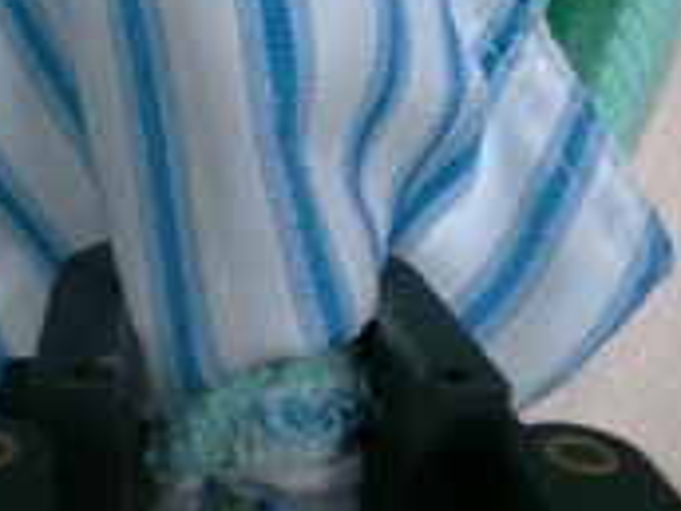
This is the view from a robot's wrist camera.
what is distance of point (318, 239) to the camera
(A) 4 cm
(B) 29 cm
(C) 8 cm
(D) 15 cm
(C) 8 cm
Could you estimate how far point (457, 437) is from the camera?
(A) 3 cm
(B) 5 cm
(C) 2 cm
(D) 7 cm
(D) 7 cm
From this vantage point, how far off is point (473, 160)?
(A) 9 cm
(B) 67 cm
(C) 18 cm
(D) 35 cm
(A) 9 cm
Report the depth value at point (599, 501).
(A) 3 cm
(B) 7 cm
(B) 7 cm
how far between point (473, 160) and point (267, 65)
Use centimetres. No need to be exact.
3 cm
